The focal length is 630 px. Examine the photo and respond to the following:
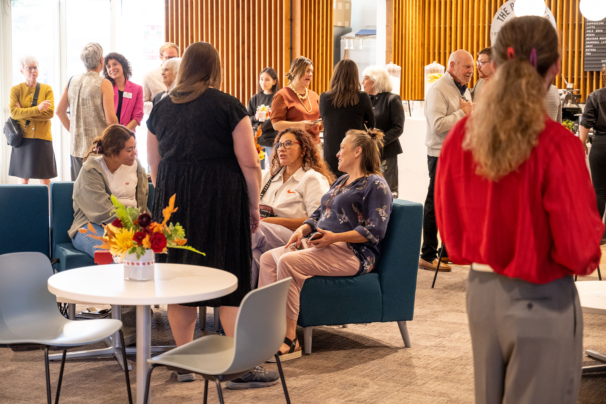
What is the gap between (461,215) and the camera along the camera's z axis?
1.58m

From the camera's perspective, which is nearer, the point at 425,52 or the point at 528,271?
the point at 528,271

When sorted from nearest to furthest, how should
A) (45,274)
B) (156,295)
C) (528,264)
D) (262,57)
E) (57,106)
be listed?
1. (528,264)
2. (156,295)
3. (45,274)
4. (57,106)
5. (262,57)

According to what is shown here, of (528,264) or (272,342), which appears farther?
(272,342)

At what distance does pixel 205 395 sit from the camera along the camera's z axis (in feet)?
7.65

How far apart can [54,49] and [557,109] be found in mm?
7445

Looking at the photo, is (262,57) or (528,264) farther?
(262,57)

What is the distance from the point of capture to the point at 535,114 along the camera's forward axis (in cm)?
141

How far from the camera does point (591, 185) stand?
1.44 meters

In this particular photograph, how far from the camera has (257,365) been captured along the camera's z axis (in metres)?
2.13

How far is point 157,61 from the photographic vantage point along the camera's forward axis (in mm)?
9711

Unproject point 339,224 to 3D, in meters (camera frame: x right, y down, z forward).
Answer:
(0.20, 0.12, 3.34)

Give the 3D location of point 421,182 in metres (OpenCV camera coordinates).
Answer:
(1.39, -0.23, 7.35)

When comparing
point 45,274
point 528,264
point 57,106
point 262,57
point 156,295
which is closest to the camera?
point 528,264

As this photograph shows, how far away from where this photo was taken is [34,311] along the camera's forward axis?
2.64 meters

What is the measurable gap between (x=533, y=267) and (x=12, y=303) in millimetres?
2079

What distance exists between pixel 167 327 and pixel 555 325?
2814 millimetres

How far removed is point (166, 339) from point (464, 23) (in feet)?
25.6

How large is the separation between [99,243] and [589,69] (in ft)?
26.0

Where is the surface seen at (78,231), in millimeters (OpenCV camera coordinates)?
(-1357, 177, 3793)

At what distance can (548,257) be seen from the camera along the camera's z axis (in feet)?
4.76

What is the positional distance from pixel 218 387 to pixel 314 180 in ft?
6.59

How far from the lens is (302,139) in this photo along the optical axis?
391 centimetres
